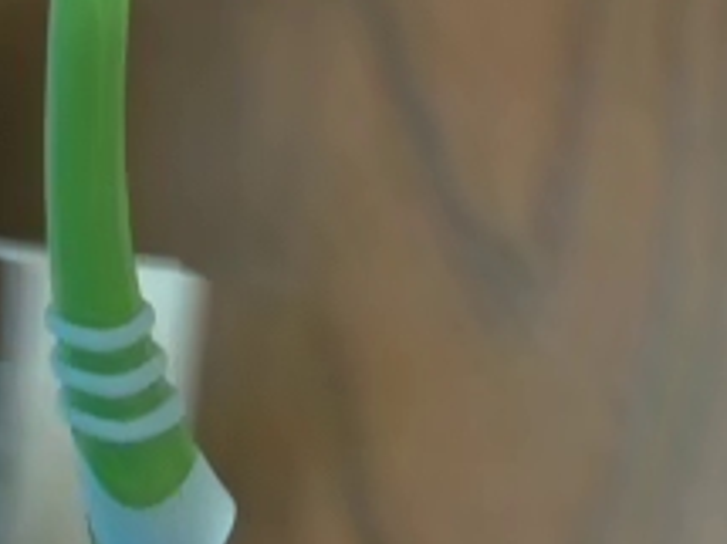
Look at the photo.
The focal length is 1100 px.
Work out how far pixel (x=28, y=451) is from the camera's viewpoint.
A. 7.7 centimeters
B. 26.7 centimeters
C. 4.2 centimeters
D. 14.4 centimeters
B
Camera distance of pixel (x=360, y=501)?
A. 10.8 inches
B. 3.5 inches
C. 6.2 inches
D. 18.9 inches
A
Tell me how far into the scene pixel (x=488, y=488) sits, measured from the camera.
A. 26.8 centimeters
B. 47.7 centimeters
A
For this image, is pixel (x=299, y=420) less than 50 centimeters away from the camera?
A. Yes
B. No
A
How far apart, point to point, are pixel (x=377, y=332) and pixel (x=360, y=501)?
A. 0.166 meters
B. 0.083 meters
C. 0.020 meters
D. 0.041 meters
D
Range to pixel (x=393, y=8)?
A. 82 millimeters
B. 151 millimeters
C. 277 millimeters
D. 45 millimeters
C
